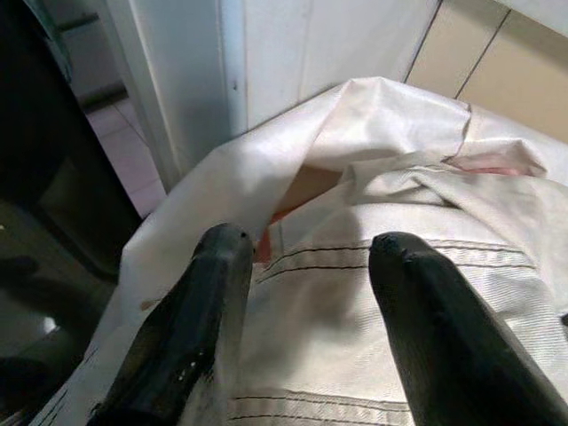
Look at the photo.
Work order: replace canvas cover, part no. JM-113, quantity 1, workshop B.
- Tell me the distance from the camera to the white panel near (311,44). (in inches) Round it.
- 9 inches.
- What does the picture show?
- Two black gripper fingers are over a bunched piece of white fabric with dark stitching.
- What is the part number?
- JM-113
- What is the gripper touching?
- Apparently the white stitched fabric.
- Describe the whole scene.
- Two dark gripper fingers reach in from the bottom over crumpled off-white fabric with rows of dark stitching. Behind it are pale upright surfaces and beige tiles at the upper right. The left side is dark, with a strip of light tiled floor visible.
